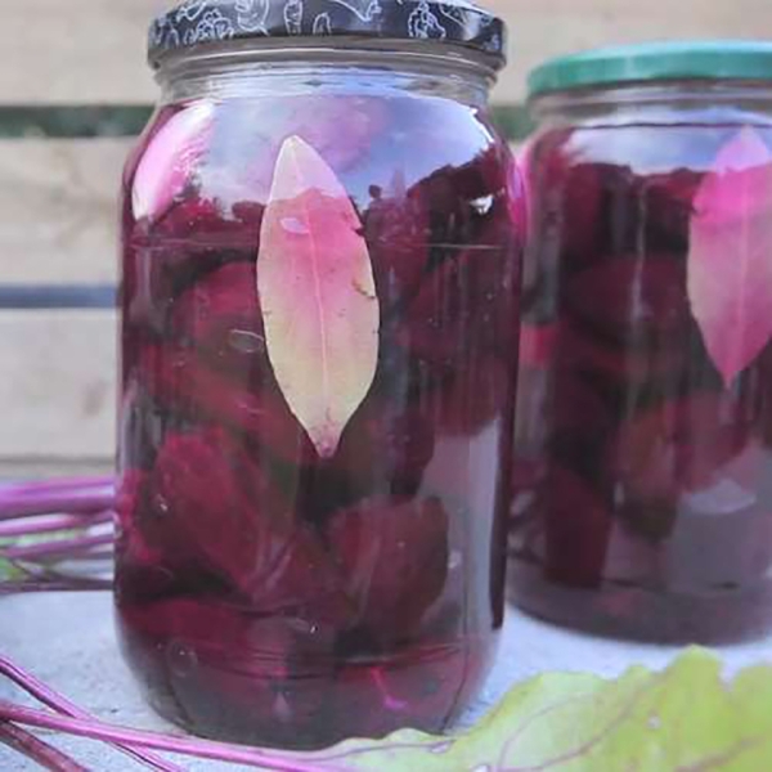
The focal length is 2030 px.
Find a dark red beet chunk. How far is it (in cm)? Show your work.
Pixel: (225, 402)
Edge pixels: (143, 359), (314, 452)
Apparent size = √((314 − 143)² + (452 − 359)²) = 195 px
True size ≈ 4.6 cm
Distance from the camera = focal length × true size ÷ apparent size = 2030 × 4.6 ÷ 195 = 47.9 cm
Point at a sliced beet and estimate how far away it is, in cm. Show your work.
Pixel: (393, 561)
Edge pixels: (391, 499), (393, 640)
Apparent size = √((393 − 391)² + (640 − 499)²) = 141 px
True size ≈ 3.4 cm
Distance from the camera = focal length × true size ÷ apparent size = 2030 × 3.4 ÷ 141 = 49.0 cm
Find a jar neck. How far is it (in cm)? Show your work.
Pixel: (324, 72)
Edge pixels: (160, 72), (494, 72)
Apparent size = 494 − 160 = 334 px
True size ≈ 8.1 cm
Distance from the camera = focal length × true size ÷ apparent size = 2030 × 8.1 ÷ 334 = 49.2 cm
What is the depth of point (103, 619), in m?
0.60
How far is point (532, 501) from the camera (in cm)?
60.2
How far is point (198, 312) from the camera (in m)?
0.49
